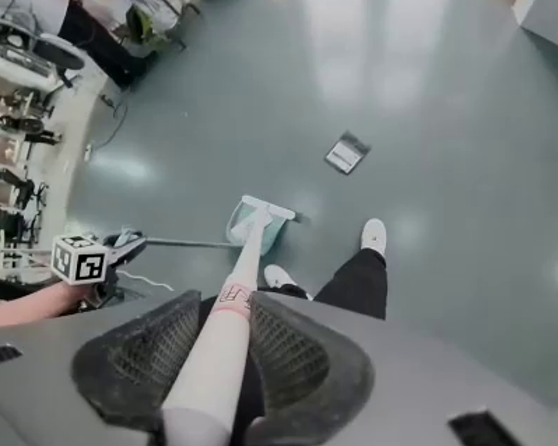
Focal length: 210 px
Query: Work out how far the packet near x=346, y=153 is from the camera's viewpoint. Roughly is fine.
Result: From the lens, the packet near x=346, y=153 is about 100 centimeters away.
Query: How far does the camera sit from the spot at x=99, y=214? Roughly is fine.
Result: From the viewpoint of this photo, the spot at x=99, y=214 is 150 centimeters away.
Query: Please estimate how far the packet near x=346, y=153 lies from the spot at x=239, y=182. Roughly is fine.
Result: In the real scene, the packet near x=346, y=153 and the spot at x=239, y=182 are separated by 57 centimeters, point to point.
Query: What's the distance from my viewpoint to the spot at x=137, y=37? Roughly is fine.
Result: The spot at x=137, y=37 is at a depth of 116 centimeters.
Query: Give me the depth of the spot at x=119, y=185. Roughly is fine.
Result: From the viewpoint of this photo, the spot at x=119, y=185 is 143 centimeters away.
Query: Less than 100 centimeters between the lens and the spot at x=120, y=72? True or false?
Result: False
